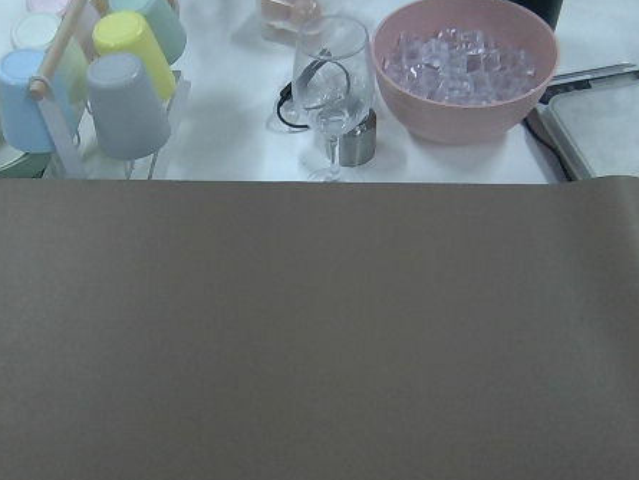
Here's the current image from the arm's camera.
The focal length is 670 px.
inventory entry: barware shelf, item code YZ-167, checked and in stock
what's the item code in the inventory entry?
YZ-167

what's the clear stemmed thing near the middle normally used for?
drinking from

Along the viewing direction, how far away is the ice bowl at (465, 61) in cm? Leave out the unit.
75.9

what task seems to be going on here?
probably setting up or serving drinks

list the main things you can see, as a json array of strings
["pastel cups on a rack", "clear stemmed glass", "pink bowl of clear cubes", "small metal cylinder", "tray", "large brown sheet or panel"]

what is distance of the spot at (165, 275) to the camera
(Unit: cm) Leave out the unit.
54.4

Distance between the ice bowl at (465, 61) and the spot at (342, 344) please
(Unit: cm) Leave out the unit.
40.8

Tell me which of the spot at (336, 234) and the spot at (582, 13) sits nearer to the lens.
spot at (336, 234)

